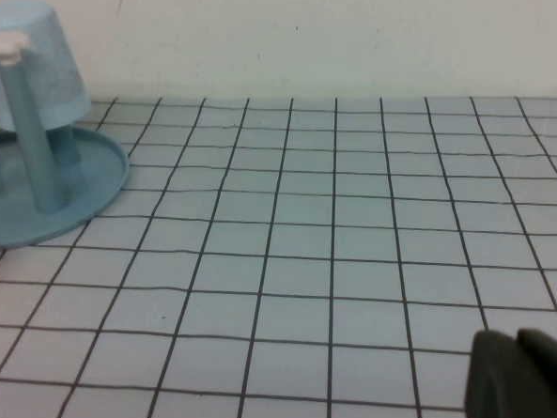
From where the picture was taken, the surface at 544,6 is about 49.7 cm away.
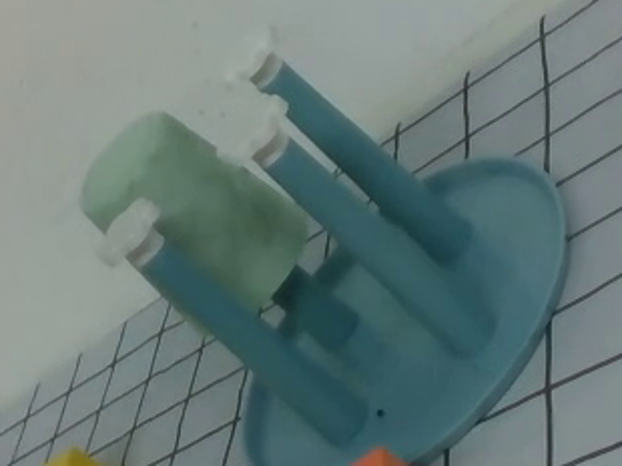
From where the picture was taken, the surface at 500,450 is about 39.7 cm away.
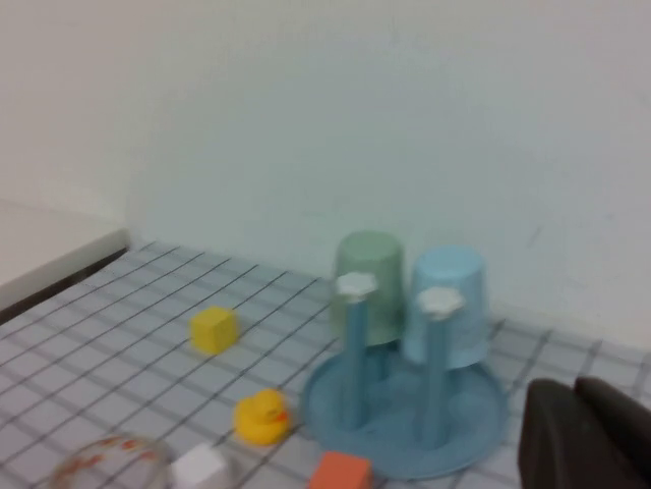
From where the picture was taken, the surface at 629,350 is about 52.1 cm away.
